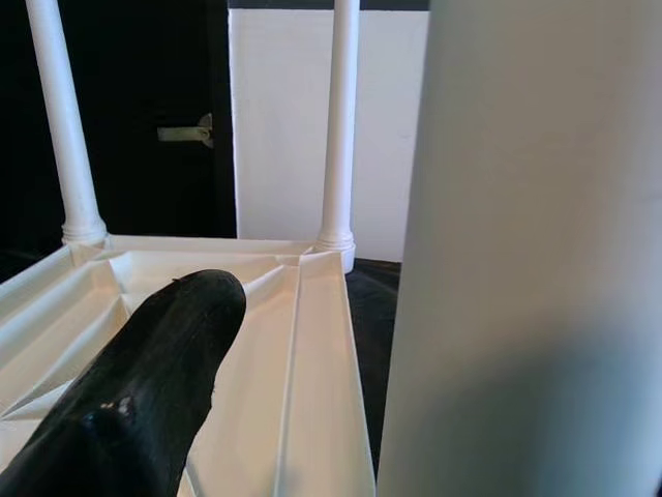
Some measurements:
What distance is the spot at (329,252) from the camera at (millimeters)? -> 545 mm
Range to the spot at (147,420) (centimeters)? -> 6.0 cm
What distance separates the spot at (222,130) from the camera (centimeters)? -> 69.1 cm
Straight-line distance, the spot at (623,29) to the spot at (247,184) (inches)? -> 25.7 in
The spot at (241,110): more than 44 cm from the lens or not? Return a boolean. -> True
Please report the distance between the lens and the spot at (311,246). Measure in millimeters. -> 555 mm
